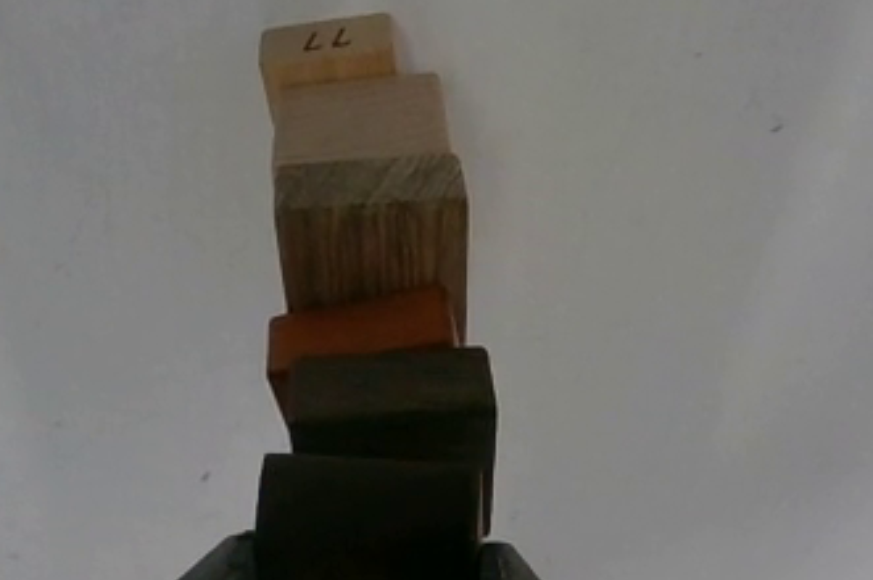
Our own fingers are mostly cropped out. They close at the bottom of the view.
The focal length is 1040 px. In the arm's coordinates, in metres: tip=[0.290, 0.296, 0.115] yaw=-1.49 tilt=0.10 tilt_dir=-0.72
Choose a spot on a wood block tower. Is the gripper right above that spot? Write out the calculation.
Wood block tower: pixel (370, 301)
Spot straight below the gripper: (369, 555)
Error right in the image ≈ 0.001 m
Error up in the image ≈ 0.015 m
Image right, in the arm's axes = (cos(yaw), sin(yaw)) = (cos(-1.49), sin(-1.49)) = (0.081, -0.997)
Image up, in the arm's axes = (-sin(yaw), cos(yaw)) = (0.997, 0.081)
Move = error right * image right + error up * image up = 0.001 * (0.081, -0.997) + 0.015 * (0.997, 0.081) = (0.015, 0.000) m
Target = tip + move = (0.290, 0.296) + (0.015, 0.000) = (0.305, 0.296) m
Length of the move = sqrt(0.015^2 + 0.000^2) = 0.015 m
Lined up (within 0.02 m)? 0.015 < 0.02, so yes
